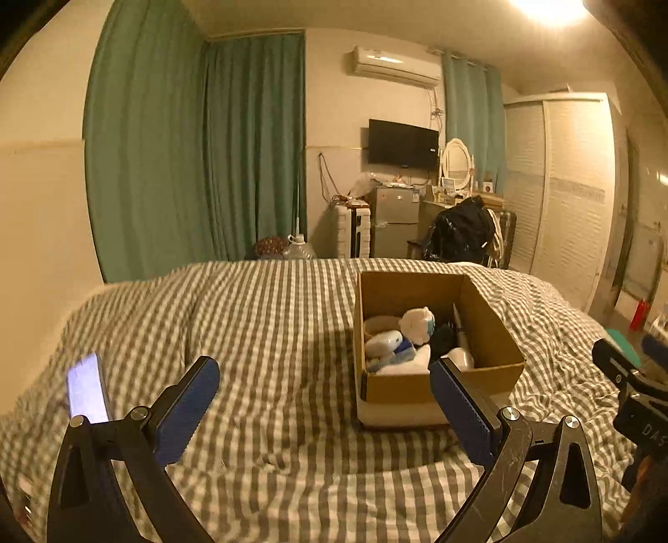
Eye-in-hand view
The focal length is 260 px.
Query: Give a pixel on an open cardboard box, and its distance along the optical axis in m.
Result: <488, 329>, 0.30 metres
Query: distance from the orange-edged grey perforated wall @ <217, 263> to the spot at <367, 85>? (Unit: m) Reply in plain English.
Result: This image doesn't seem to have an orange-edged grey perforated wall in it.
